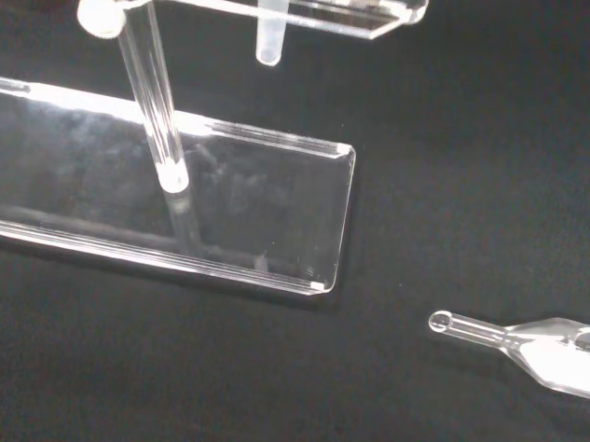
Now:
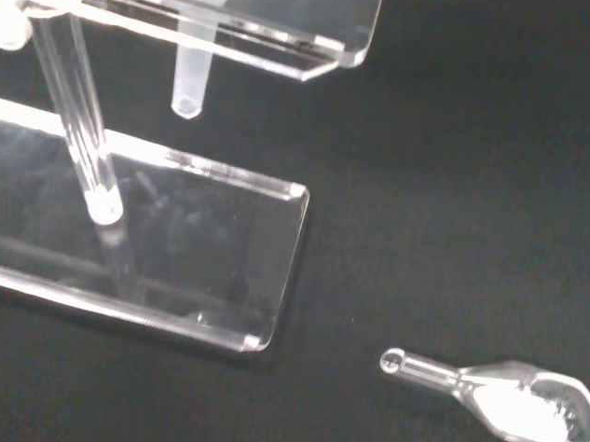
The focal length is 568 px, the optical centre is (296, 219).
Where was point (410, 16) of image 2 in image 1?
out of view
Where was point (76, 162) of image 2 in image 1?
[151, 137]
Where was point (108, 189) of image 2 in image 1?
[176, 161]
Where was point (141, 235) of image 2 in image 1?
[206, 200]
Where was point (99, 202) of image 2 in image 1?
[168, 173]
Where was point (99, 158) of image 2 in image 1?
[169, 133]
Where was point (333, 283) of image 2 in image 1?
[383, 234]
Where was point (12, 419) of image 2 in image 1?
[113, 365]
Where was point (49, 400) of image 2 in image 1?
[143, 347]
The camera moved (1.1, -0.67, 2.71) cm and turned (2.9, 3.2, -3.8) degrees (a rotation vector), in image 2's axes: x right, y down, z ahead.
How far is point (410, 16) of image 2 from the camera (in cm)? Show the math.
Match in image 1: out of view, so can't triangulate
Depth ≈ 42.1 cm
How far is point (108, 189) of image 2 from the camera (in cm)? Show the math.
Match in image 1: (176, 161)
Lens distortion: small
Corrected for the turn = (176, 161) rotated by (-2.9, -3.2, 3.8) degrees = (146, 180)
Disparity in x = 146 - 108 = 38 px
Pixels from centre = 146 - 296 = -150 px
Depth = (focal length × move right - pixels from centre × move ahead) / disparity = (568 × 1.1 - (-150) × 2.71) / 38 = (624.8 - (-406.5)) / 38 = 1031.3 / 38 = 27.1 cm
